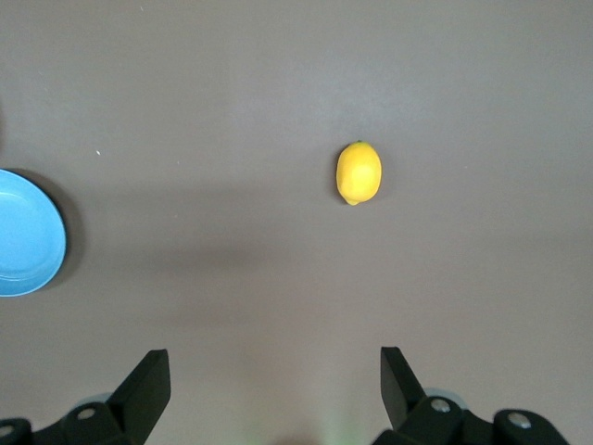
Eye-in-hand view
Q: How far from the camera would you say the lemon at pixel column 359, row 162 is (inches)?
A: About 19.3 in.
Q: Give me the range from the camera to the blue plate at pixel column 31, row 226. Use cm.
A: About 54.4 cm.
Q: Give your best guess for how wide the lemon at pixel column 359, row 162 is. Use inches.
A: About 2.4 in.
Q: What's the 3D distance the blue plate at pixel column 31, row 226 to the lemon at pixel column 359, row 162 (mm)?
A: About 502 mm.
